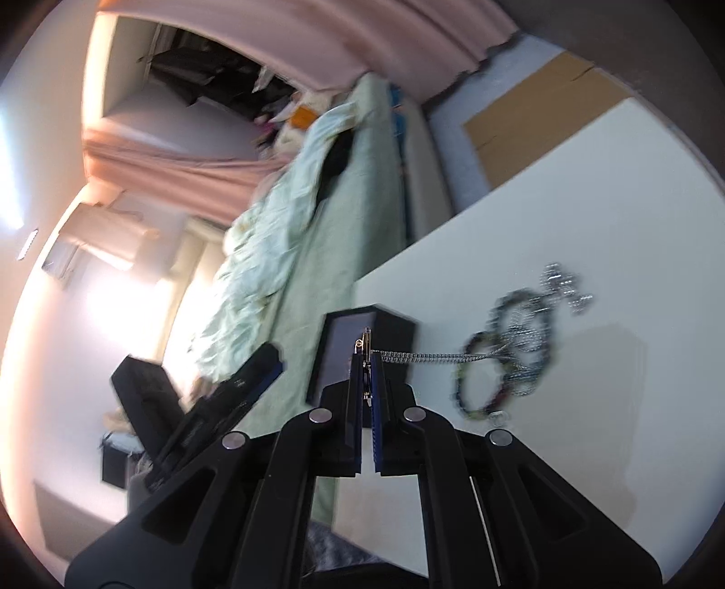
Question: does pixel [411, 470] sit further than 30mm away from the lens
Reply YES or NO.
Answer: YES

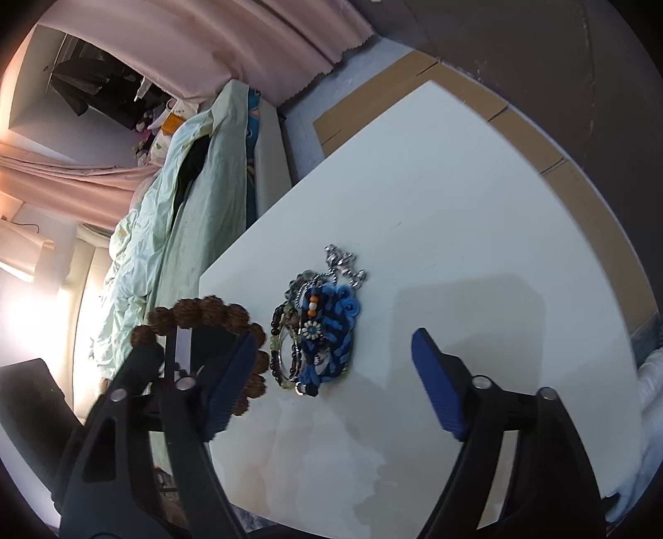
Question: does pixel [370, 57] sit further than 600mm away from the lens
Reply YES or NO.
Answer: YES

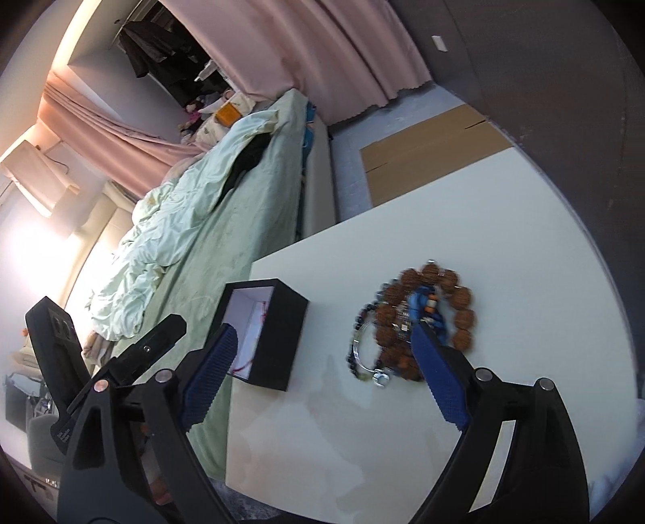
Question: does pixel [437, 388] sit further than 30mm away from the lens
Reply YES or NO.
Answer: YES

